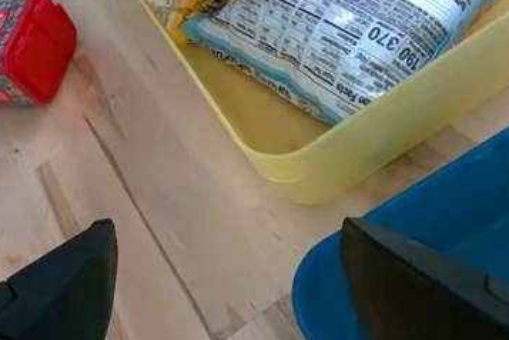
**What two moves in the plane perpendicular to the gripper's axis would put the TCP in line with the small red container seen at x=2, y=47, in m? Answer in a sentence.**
The alignment correction needed for the small red container seen at x=2, y=47 in gripper coordinates is 0.130 metres to the left and 0.023 metres up.

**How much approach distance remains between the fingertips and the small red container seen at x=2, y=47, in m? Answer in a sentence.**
Only counting the approach direction, the small red container seen at x=2, y=47 is forward of the fingertip plane by 0.197 metres.

